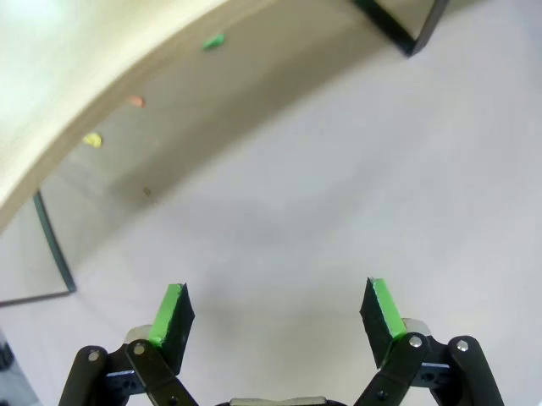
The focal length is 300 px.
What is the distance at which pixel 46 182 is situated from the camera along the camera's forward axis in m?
0.28

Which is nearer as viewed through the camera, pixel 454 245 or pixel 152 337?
pixel 152 337

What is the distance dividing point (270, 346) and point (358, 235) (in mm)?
112

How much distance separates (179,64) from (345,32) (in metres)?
0.16

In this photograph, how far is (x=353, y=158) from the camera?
0.755 feet

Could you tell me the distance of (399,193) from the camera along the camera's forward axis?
0.23 meters

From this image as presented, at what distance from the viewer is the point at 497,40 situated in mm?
222

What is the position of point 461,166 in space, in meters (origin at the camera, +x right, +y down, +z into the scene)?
(0.153, -0.042, 0.221)

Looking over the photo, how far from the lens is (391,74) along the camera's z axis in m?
0.23

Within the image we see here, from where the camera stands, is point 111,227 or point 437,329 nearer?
point 437,329

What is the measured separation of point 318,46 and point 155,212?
205 mm

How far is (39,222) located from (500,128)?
484mm

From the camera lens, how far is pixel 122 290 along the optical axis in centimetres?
25.0

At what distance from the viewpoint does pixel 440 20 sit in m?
0.23

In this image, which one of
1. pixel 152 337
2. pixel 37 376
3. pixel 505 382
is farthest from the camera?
pixel 37 376

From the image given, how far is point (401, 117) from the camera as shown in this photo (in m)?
0.23

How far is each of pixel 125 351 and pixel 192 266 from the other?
155 millimetres

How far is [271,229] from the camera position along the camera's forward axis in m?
0.23

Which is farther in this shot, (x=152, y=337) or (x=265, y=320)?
(x=265, y=320)

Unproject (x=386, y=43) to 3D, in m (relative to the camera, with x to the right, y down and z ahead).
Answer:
(0.100, -0.158, 0.235)

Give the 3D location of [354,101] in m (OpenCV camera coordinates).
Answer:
(0.064, -0.095, 0.234)

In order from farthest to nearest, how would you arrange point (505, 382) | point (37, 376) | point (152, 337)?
point (37, 376), point (505, 382), point (152, 337)

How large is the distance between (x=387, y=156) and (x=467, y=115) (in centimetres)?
9.0
